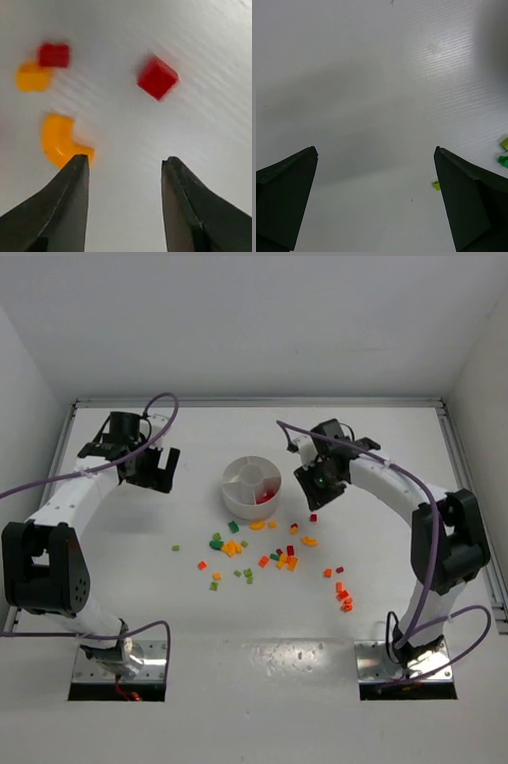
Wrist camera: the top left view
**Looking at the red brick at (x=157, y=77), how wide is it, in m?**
0.02 metres.

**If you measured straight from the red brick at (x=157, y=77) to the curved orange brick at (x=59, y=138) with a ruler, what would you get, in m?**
0.07 metres.

